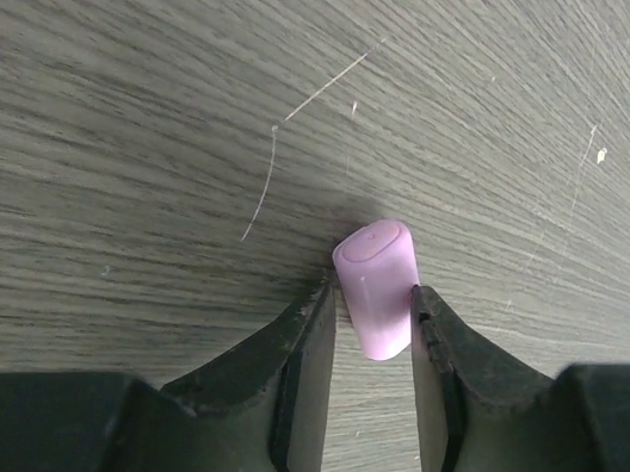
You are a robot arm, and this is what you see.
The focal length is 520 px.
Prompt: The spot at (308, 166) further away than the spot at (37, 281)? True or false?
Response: true

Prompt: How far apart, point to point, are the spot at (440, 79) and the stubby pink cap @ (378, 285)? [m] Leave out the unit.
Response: 0.06

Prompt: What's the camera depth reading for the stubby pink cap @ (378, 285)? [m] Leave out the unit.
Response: 0.14

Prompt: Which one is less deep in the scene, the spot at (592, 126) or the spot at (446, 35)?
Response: spot at (446, 35)

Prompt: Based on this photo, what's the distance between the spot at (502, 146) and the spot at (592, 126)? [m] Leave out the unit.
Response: 0.06

